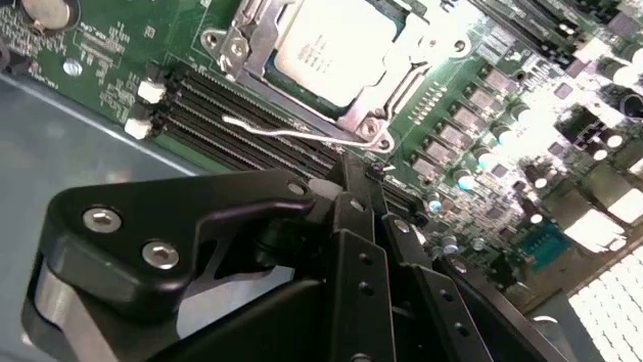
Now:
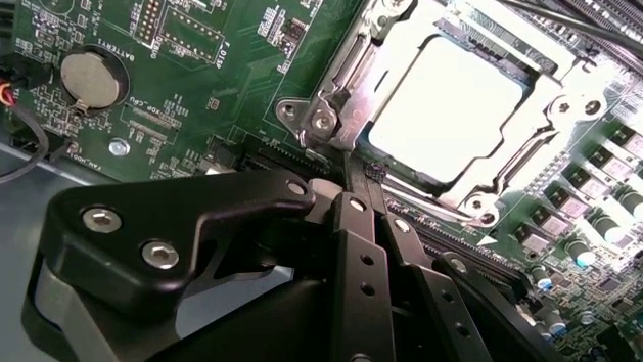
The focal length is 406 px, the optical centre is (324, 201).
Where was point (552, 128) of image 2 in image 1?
[426, 62]
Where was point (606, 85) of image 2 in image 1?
[469, 27]
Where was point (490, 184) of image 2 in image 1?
[381, 112]
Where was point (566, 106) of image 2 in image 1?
[435, 42]
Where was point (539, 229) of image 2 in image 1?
[426, 155]
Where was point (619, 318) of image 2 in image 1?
[507, 246]
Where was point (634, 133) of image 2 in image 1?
[492, 69]
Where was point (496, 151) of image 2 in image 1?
[381, 81]
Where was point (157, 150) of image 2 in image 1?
[105, 72]
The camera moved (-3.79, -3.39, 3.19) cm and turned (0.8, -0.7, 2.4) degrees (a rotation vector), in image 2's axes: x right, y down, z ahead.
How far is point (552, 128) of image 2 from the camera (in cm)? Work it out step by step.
Match in image 1: (426, 62)
Lens distortion: small
Without the rotation = (426, 62) rotated by (-0.8, 0.7, -2.4) degrees = (425, 64)
Shift in x = 425 − 552 = -127 px
Pixels from centre = 425 − 324 = 101 px
Depth = (focal length × move right − pixels from centre × move ahead) ÷ shift = (406 × (-3.79) − 101 × 3.19) ÷ (-127) = (-1538.74 − 322.19) ÷ (-127) = -1860.93 ÷ (-127) = 14.7 cm
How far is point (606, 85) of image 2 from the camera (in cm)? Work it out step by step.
Match in image 1: (469, 27)
Lens distortion: small
Without the rotation = (469, 27) rotated by (-0.8, 0.7, -2.4) degrees = (466, 27)
Shift in x = 466 − 606 = -140 px
Pixels from centre = 466 − 324 = 142 px
Depth = (focal length × move right − pixels from centre × move ahead) ÷ shift = (406 × (-3.79) − 142 × 3.19) ÷ (-140) = (-1538.74 − 452.98) ÷ (-140) = -1991.72 ÷ (-140) = 14.2 cm
